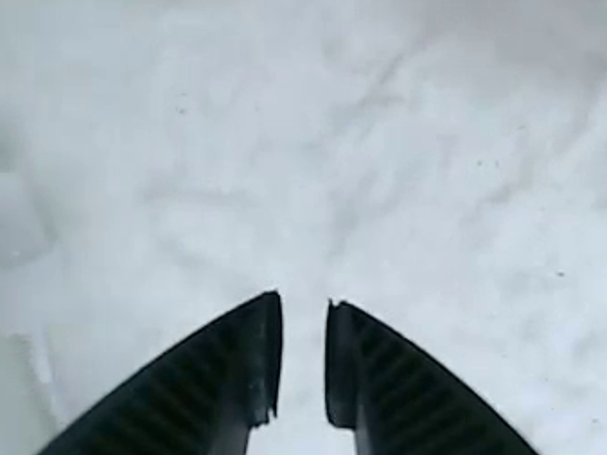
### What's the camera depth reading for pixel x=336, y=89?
0.193 meters

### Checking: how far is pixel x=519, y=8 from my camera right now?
0.186 meters

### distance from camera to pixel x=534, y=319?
0.210 meters

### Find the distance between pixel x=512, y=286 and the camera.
0.207 meters

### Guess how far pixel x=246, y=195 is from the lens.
0.202 meters

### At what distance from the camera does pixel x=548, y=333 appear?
0.211 meters

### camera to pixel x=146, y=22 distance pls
0.189 meters

